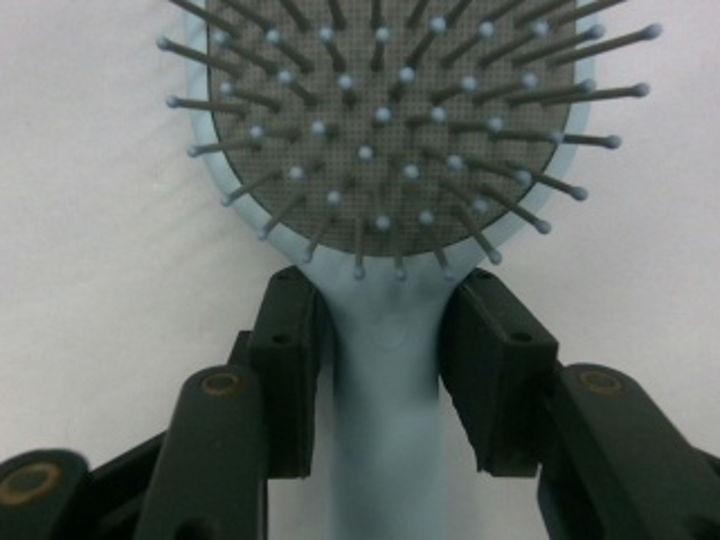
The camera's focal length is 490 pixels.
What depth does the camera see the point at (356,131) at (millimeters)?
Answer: 78 millimeters
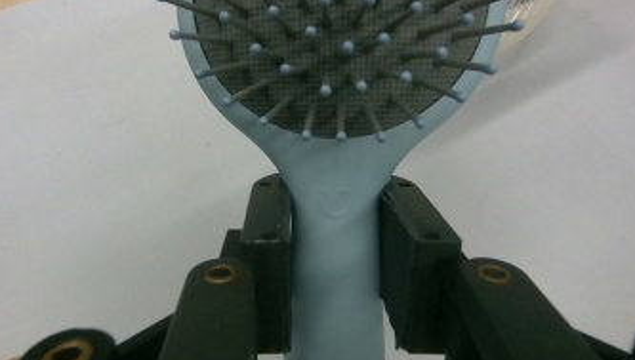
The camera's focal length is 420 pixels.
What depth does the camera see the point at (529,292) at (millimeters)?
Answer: 67 millimeters
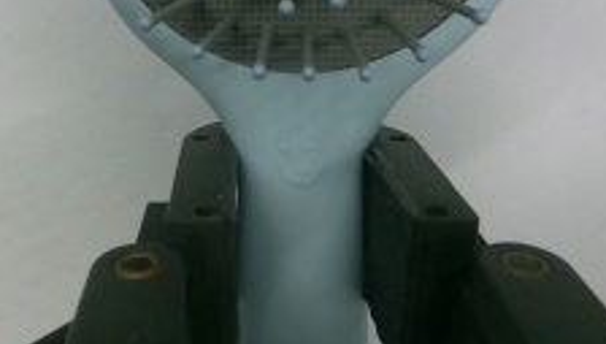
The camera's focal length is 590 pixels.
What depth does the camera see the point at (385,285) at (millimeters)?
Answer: 85 millimeters
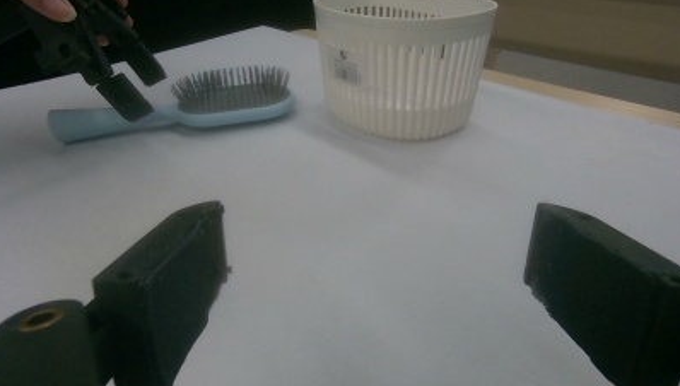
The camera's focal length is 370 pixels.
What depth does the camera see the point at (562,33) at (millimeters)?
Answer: 1435 millimeters
